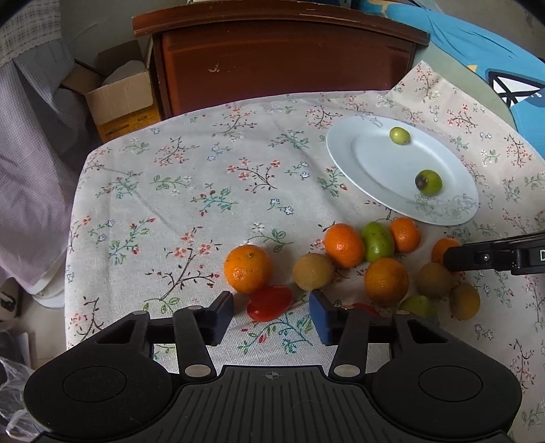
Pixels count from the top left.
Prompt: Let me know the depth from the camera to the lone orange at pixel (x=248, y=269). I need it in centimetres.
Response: 15.7 centimetres

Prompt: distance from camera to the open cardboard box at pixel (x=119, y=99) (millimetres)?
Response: 335 millimetres

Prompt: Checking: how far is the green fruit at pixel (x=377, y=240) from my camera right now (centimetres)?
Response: 17.8 centimetres

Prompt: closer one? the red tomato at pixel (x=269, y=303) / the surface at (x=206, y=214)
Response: The red tomato at pixel (x=269, y=303)

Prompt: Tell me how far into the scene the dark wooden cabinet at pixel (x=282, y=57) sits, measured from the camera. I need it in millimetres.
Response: 294 millimetres

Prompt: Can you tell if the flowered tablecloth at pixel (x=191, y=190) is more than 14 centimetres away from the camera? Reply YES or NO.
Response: YES

